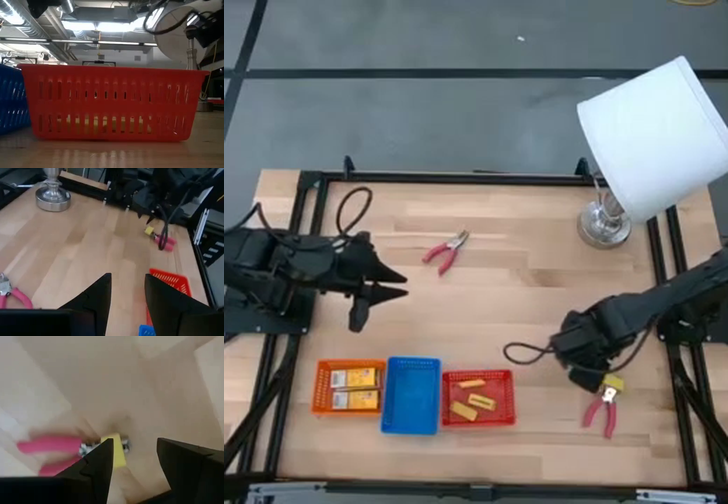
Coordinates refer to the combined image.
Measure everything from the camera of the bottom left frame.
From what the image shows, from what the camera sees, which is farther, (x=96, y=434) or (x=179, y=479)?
(x=96, y=434)

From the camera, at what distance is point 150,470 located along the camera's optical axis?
22.5 centimetres

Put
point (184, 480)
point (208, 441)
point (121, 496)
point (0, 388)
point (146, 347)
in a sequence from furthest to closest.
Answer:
point (121, 496) → point (208, 441) → point (0, 388) → point (146, 347) → point (184, 480)

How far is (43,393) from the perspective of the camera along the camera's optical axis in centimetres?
16.8

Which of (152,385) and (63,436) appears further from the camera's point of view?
(63,436)

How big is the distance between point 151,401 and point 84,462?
122 mm

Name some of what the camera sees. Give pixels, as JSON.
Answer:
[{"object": "tiny yellow block", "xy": [115, 450]}]

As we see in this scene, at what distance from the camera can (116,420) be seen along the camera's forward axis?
183 mm

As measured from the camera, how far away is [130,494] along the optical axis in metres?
0.25

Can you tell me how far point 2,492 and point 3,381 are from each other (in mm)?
163

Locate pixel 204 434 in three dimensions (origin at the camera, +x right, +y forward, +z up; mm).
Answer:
(123, 192, -19)

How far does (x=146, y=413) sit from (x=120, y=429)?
3.7 cm

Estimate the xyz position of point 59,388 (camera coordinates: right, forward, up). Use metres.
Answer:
(-0.055, 0.165, 0.033)

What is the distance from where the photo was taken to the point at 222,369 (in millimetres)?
151

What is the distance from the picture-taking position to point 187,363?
149mm

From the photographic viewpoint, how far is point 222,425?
0.18 metres

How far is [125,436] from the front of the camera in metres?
0.20

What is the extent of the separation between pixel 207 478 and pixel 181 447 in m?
0.02
